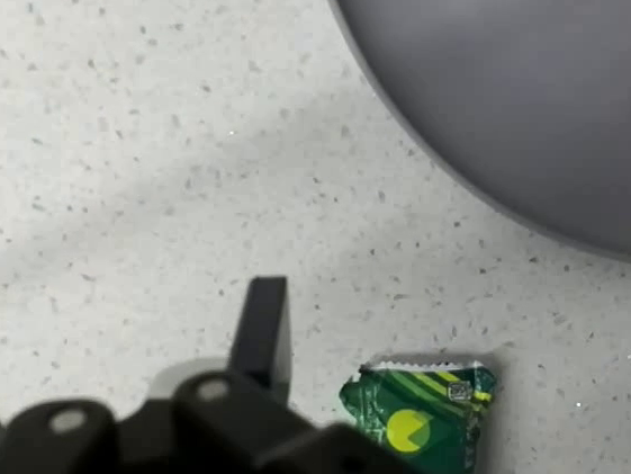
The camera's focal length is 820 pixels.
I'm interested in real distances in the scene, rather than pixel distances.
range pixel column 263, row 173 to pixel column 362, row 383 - 8 cm
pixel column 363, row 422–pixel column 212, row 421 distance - 17 cm
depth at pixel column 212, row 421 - 11 cm
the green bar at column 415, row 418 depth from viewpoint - 27 cm
